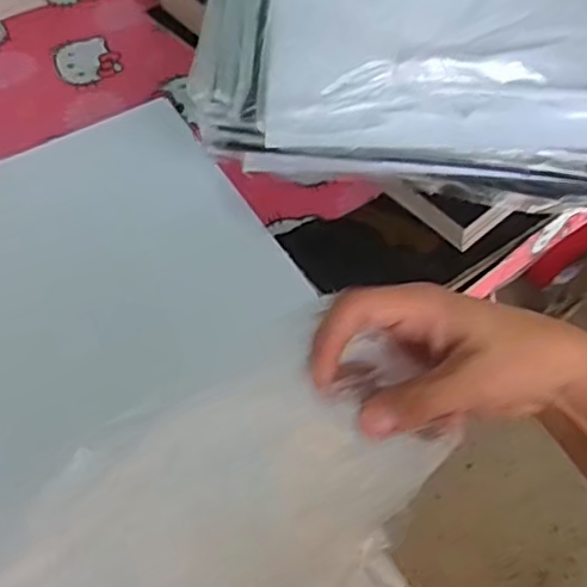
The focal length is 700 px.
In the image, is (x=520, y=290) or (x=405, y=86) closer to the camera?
(x=405, y=86)

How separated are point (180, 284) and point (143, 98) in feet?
0.935

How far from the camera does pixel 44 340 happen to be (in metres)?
0.637

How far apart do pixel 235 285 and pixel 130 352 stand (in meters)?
0.116

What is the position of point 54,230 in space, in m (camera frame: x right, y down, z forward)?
(-0.226, -0.060, 0.671)

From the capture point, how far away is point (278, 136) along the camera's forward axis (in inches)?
24.80

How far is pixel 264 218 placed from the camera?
28.64 inches

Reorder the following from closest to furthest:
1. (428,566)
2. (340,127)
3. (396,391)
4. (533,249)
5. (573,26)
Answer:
1. (396,391)
2. (340,127)
3. (573,26)
4. (533,249)
5. (428,566)

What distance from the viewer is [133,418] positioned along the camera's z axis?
637 mm

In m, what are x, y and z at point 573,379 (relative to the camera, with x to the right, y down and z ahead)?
(0.140, 0.043, 0.344)

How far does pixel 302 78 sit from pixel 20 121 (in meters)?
0.354

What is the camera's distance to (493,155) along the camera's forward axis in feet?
2.138

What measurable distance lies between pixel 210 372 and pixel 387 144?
27.0 cm

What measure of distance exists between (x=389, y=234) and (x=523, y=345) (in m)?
0.388

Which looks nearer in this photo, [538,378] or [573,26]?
[538,378]

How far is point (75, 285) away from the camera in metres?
0.657

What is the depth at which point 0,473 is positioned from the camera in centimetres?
59.0

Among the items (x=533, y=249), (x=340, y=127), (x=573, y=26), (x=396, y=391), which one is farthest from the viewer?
(x=533, y=249)

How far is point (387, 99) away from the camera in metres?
0.648

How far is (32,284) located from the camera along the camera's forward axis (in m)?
0.649

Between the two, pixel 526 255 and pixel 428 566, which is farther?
pixel 428 566

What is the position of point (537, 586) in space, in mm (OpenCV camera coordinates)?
(508, 608, 1443)

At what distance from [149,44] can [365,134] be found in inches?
15.62
